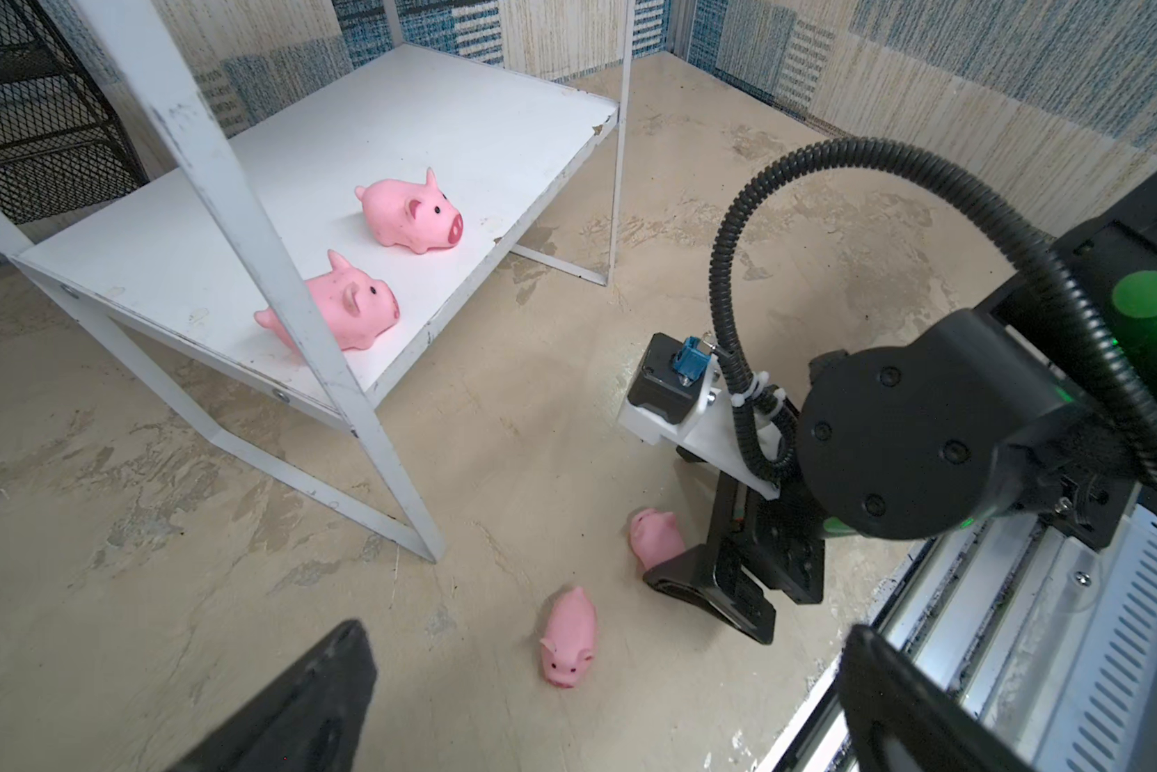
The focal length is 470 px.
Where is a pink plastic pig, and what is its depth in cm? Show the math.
Pixel: (412, 216)
Edges: (369, 225), (452, 204)
Span in the image = sqrt((452 - 369)^2 + (225 - 204)^2) = 86 px
Real span: about 4.1 cm
Depth = focal length * real span / span in the image = 470 * 4.1 / 86 = 22.4 cm
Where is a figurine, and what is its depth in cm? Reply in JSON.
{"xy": [653, 530], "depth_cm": 32.8}
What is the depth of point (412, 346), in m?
0.211
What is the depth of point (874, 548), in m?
0.339
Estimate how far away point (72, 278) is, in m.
0.218
